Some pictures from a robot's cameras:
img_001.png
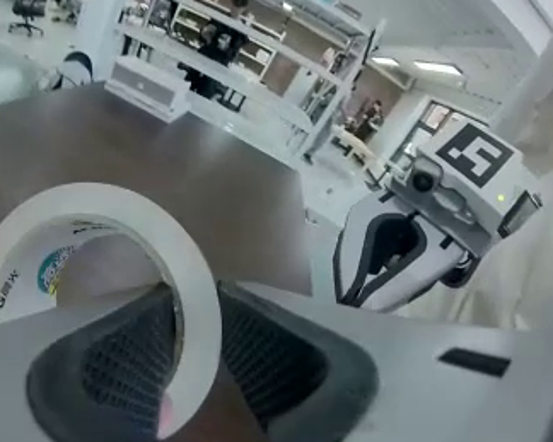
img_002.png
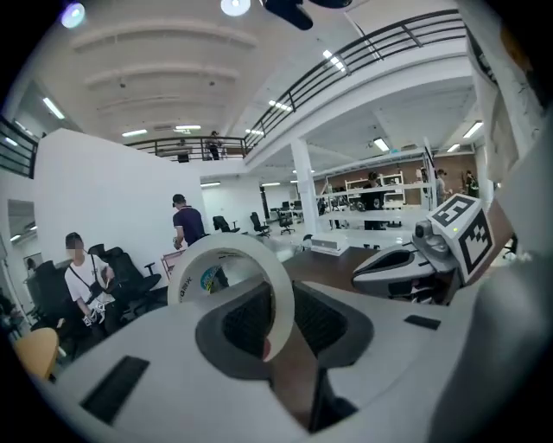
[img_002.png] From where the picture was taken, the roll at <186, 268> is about 101 mm away.
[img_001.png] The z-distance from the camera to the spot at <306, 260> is 650 mm.
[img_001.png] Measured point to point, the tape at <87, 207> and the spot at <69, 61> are 2442 mm apart.
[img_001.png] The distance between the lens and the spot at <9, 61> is 1746 mm.
